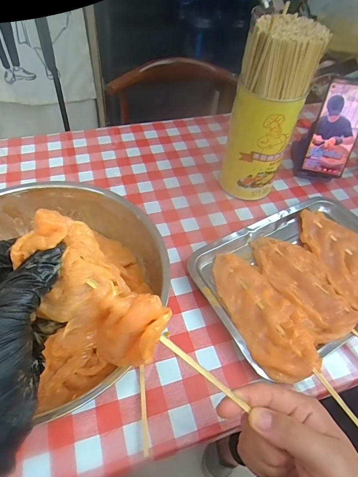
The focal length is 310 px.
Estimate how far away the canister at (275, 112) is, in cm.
49.0
